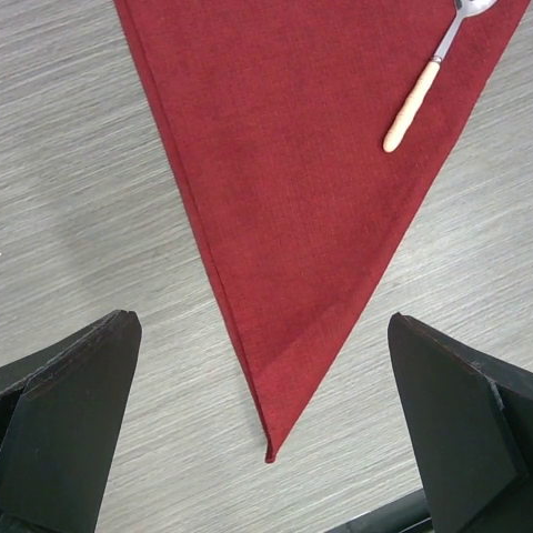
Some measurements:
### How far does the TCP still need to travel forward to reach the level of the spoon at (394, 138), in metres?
0.205 m.

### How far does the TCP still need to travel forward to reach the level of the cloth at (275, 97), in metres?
0.224 m.

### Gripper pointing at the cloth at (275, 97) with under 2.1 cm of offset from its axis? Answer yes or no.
No.

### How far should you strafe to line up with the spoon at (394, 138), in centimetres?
Right: 9.7 cm.

